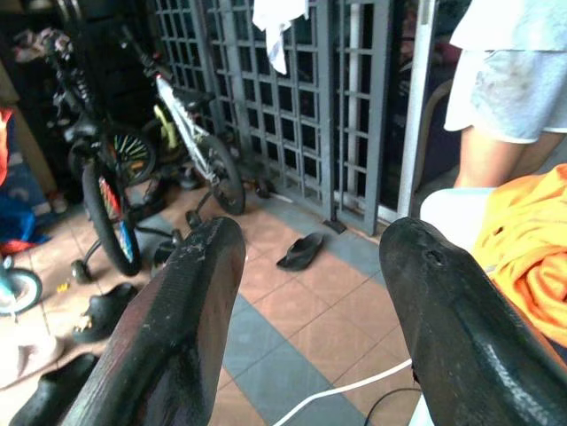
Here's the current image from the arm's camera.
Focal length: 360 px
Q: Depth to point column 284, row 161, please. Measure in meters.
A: 1.388 meters
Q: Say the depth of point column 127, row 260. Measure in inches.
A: 44.0 inches
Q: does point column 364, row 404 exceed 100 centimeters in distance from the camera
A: No
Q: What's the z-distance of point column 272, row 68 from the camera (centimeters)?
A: 125.3 centimeters
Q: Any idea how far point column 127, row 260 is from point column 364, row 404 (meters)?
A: 0.798 meters
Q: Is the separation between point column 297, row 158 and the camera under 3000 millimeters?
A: Yes
